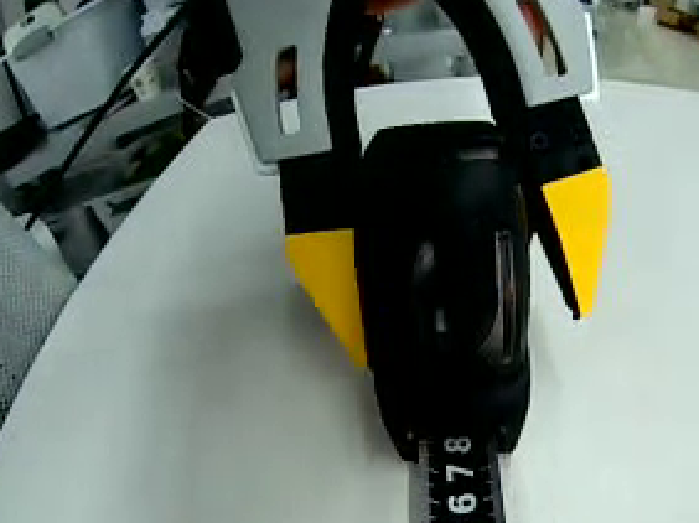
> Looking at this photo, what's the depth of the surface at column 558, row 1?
about 0.132 m
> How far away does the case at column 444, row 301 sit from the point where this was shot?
about 0.132 m
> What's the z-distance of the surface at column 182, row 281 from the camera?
about 0.272 m
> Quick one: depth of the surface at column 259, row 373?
about 0.204 m
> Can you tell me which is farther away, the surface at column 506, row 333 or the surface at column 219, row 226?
the surface at column 219, row 226
